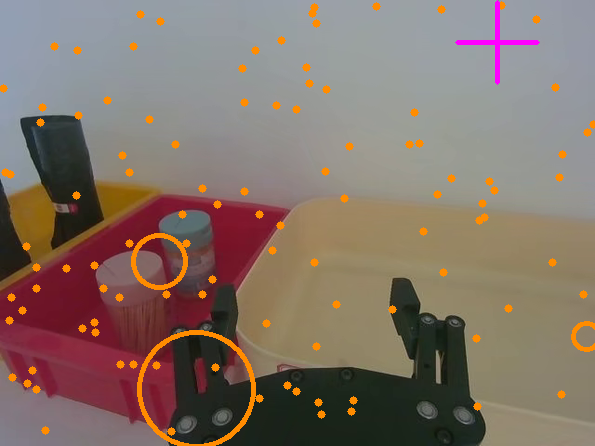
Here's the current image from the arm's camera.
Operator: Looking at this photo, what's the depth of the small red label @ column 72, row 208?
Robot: Around 40.4 centimetres
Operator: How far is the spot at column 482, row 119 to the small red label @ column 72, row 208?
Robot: Around 44.0 centimetres
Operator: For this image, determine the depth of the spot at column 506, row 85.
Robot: Around 32.8 centimetres
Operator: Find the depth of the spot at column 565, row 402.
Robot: Around 26.8 centimetres
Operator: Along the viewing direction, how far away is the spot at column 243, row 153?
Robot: Around 44.3 centimetres
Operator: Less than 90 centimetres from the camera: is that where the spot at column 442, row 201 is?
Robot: Yes
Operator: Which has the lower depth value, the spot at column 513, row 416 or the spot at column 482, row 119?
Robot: The spot at column 513, row 416
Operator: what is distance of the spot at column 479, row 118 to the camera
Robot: Around 34.7 centimetres
